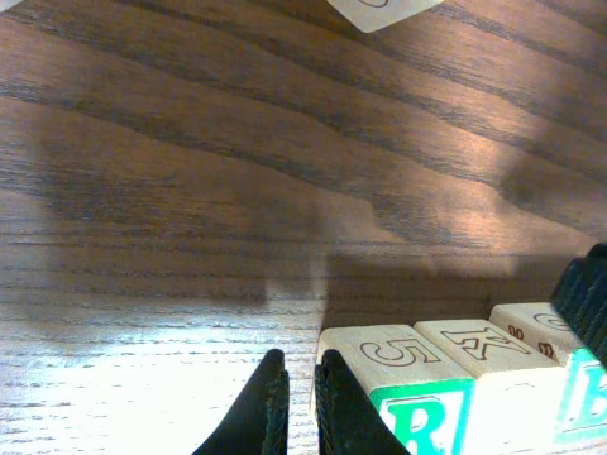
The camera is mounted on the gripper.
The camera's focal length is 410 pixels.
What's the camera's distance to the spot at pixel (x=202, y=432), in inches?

4.5 inches.

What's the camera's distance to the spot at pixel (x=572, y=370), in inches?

4.4 inches.

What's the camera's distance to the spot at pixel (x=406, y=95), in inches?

4.4 inches.

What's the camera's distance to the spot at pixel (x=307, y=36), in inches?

3.9 inches.

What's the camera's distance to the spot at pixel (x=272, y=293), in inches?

4.4 inches.

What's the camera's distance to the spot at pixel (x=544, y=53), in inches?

4.8 inches.

